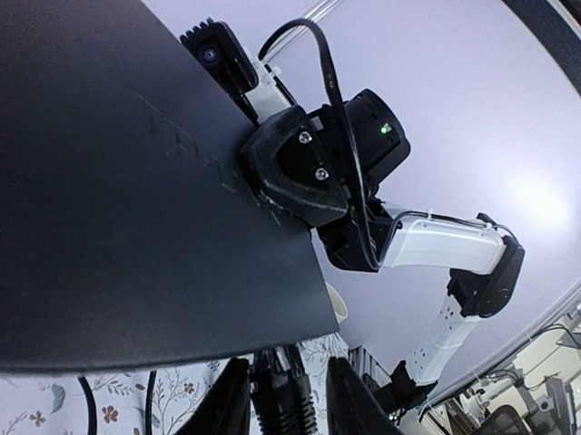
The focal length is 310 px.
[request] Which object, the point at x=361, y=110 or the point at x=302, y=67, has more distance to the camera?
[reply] The point at x=302, y=67
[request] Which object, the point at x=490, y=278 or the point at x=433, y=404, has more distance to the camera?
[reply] The point at x=433, y=404
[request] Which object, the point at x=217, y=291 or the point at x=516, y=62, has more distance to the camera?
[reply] The point at x=516, y=62
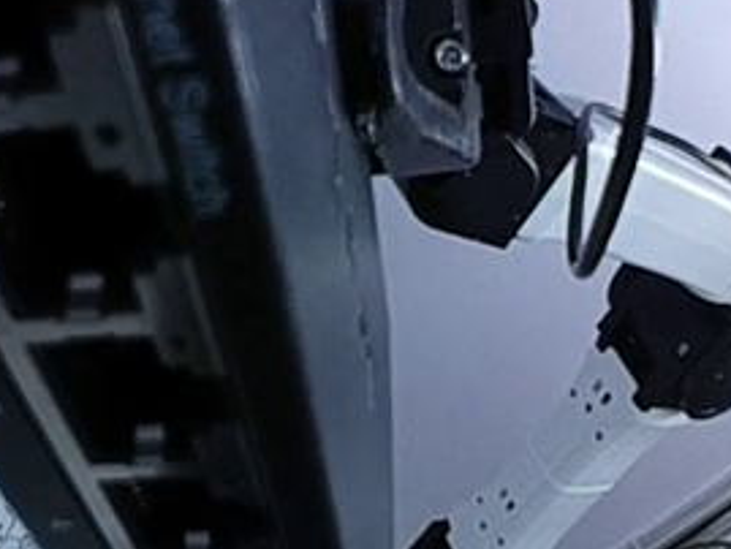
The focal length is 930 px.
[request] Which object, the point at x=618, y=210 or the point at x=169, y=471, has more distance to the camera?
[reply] The point at x=618, y=210
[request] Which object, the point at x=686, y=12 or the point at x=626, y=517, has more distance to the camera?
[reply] The point at x=626, y=517
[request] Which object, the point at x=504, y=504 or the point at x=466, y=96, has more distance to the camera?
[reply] The point at x=504, y=504
